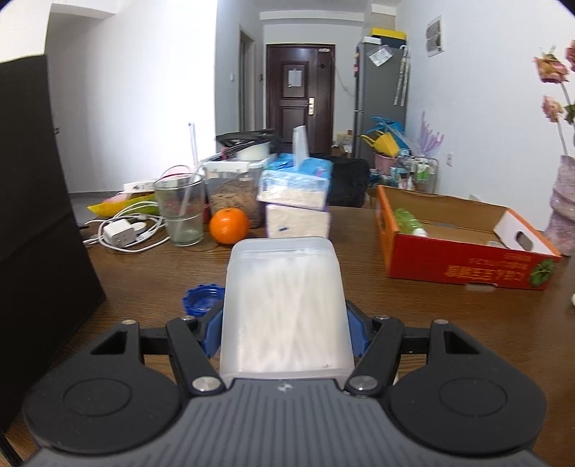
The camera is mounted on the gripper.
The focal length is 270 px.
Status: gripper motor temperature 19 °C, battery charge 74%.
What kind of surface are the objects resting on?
A brown wooden tabletop
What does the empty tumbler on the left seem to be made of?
Clear glass or plastic
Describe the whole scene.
A brown table in a white-walled room holds a clear tumbler, a white cable, an orange fruit, a small blue object and an open red box. A black gripper reaches in from the bottom, with a rounded white object in front of it. Behind the table are a dark door and a tall grey appliance with things on top.
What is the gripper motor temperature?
19 °C
How much distance separates the camera from the orange @ 229,226? [inches] Number only.
16.2
How far does the camera sit from the wooden table @ 473,311? [inches] Number only.
11.1
